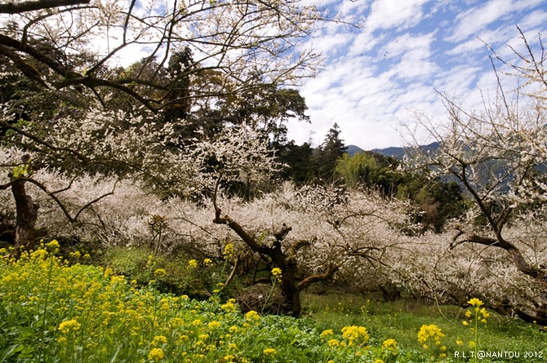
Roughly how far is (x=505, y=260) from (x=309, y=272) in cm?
665

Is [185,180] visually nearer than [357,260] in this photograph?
Yes

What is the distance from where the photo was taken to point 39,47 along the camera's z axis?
16.9ft

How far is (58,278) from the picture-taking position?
328 centimetres

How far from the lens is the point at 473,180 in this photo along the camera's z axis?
6918mm

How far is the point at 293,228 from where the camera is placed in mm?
11023

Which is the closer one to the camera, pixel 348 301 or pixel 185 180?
pixel 185 180

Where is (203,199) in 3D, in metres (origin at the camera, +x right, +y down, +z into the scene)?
(-2.49, 0.64, 12.38)

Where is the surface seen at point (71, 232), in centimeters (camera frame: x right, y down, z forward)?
(-636, 159, 1094)

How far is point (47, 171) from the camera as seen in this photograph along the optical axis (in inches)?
508

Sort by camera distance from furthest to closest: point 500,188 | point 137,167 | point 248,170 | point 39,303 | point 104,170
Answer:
1. point 104,170
2. point 248,170
3. point 500,188
4. point 137,167
5. point 39,303

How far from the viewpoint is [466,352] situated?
5570 millimetres

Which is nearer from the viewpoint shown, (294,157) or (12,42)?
(12,42)

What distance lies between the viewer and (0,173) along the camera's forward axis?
9742mm

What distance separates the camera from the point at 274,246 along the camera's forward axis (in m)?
7.70

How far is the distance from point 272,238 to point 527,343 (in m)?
5.93

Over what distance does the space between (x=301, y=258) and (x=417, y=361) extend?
6946mm

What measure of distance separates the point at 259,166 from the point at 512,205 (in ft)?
19.4

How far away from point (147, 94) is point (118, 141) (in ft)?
15.5

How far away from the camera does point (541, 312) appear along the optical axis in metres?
9.11

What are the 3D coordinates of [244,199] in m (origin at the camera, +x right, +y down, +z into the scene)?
(-1.24, 0.77, 14.88)

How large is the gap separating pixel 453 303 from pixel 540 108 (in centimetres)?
1047

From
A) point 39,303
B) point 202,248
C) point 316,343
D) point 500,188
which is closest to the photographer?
point 39,303
